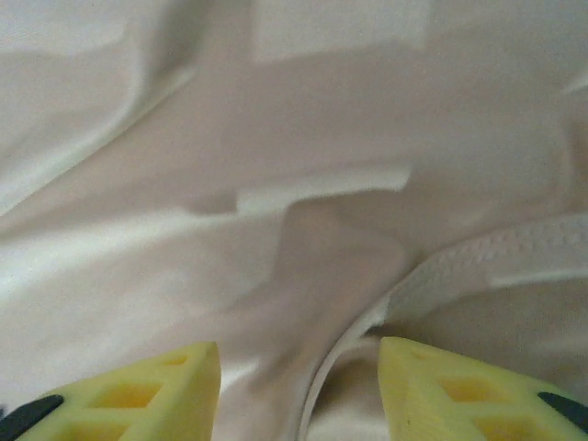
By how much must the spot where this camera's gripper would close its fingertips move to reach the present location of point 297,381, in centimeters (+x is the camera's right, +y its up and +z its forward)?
(0.0, -1.2, 1.2)

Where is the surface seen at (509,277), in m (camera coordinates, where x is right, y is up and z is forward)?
(0.054, -0.014, 0.090)

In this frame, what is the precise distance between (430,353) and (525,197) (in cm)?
4.7

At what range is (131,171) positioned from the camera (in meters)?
0.107

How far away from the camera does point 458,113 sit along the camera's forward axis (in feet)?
0.298

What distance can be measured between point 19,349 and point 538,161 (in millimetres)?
173

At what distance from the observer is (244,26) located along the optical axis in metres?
0.095

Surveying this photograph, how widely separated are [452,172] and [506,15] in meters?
0.039

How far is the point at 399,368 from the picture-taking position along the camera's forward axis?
0.077 metres

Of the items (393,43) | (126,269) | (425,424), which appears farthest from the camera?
(126,269)

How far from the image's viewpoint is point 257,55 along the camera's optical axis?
96mm

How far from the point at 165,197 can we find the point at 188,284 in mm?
28

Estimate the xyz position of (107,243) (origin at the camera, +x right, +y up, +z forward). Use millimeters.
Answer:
(-59, -7, 112)

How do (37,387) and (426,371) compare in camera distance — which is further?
(37,387)

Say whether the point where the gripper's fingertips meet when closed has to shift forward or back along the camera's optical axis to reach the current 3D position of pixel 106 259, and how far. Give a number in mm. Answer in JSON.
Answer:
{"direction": "forward", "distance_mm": 20}

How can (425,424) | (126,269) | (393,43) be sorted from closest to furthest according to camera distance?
(425,424), (393,43), (126,269)

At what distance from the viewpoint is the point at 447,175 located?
0.307 feet

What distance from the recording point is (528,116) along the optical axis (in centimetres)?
8.8

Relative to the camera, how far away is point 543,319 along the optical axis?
92 mm

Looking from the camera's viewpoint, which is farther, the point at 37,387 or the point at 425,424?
the point at 37,387

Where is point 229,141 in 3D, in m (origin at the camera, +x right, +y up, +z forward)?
(-0.019, 0.022, 0.101)

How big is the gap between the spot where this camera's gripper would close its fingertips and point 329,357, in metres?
0.011

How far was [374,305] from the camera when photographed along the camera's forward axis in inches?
3.83

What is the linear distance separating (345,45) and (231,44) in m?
0.031

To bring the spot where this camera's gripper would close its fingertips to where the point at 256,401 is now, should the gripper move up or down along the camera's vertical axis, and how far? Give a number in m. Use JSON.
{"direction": "down", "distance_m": 0.021}

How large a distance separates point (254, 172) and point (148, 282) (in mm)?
49

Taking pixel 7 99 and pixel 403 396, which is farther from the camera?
pixel 7 99
